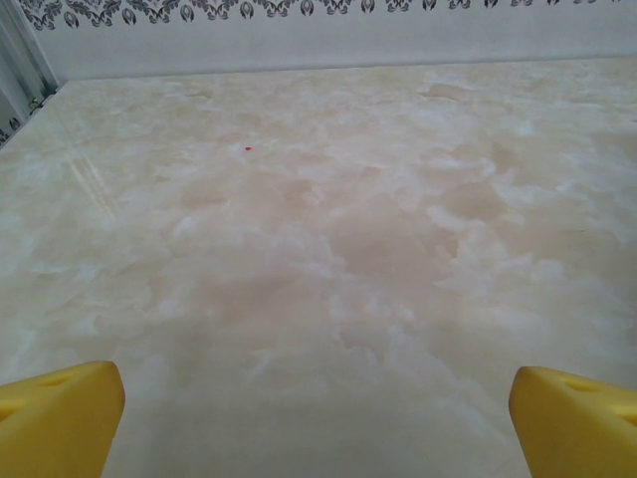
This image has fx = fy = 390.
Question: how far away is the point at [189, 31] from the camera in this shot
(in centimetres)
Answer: 39.9 cm or so.

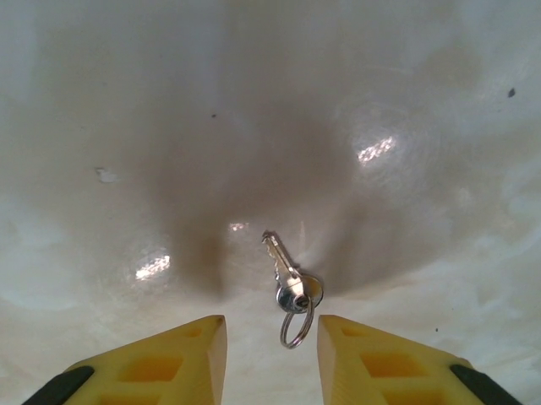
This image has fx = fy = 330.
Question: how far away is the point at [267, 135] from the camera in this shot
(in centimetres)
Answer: 7.5 cm or so.

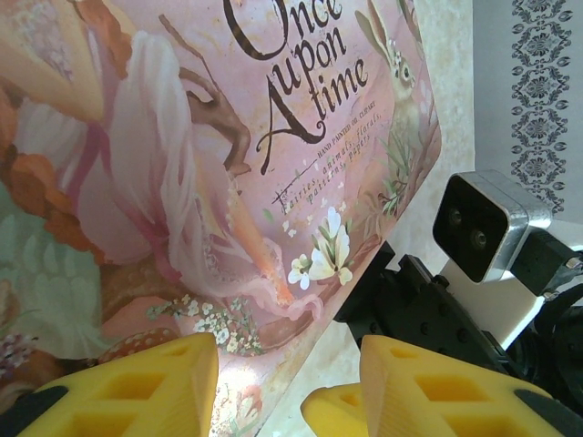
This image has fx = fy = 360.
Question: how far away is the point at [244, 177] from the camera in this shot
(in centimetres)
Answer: 10.7 cm or so.

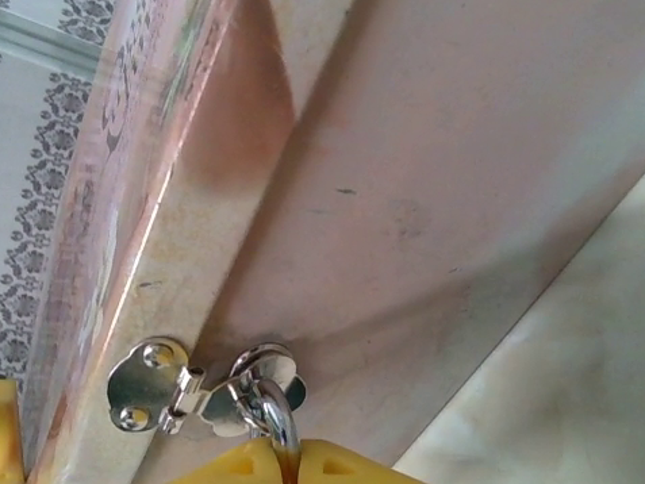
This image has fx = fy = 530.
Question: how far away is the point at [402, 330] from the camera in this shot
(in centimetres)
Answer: 10.9 cm or so.

